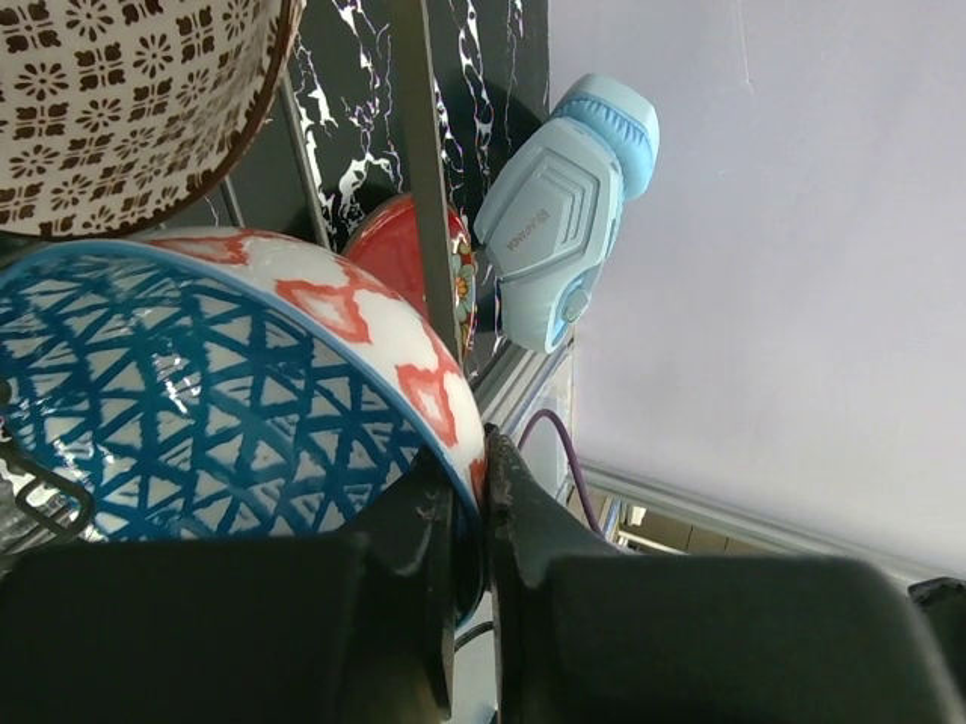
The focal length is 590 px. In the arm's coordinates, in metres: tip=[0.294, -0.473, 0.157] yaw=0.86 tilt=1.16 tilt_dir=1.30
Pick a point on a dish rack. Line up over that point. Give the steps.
Dish rack: pixel (52, 521)
Spot straight below the gripper: (115, 338)
Error right in the picture ~ -0.039 m
Error up in the picture ~ -0.052 m
Picture right, in the arm's axes = (cos(yaw), sin(yaw)) = (cos(0.86), sin(0.86)) = (0.652, 0.758)
Picture up, in the arm's axes = (-sin(yaw), cos(yaw)) = (-0.758, 0.652)
Move = error right * picture right + error up * picture up = -0.039 * (0.652, 0.758) + (-0.052) * (-0.758, 0.652) = (0.014, -0.063) m
Goal = tip + move = (0.294, -0.473) + (0.014, -0.063) = (0.308, -0.536) m
Length of the move = sqrt(0.014**2 + (-0.063)**2) = 0.065 m
Lined up before moving (within 0.02 m)? 0.065 >= 0.02, so no
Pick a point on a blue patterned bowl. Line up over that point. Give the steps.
Blue patterned bowl: pixel (206, 414)
Spot straight below the gripper: (115, 338)
Error right in the picture ~ -0.028 m, after correcting for the viewing angle (in raw pixels, the point is right of the landing spot)
Error up in the picture ~ 0.006 m, after correcting for the viewing angle (in raw pixels, the point is below the landing spot)
Picture right, in the arm's axes = (cos(yaw), sin(yaw)) = (cos(0.86), sin(0.86)) = (0.652, 0.758)
Picture up, in the arm's axes = (-sin(yaw), cos(yaw)) = (-0.758, 0.652)
Move = error right * picture right + error up * picture up = -0.028 * (0.652, 0.758) + 0.006 * (-0.758, 0.652) = (-0.023, -0.017) m
Goal = tip + move = (0.294, -0.473) + (-0.023, -0.017) = (0.271, -0.490) m
Length of the move = sqrt((-0.023)**2 + (-0.017)**2) = 0.029 m
Lined up before moving (within 0.02 m)? 0.029 >= 0.02, so no
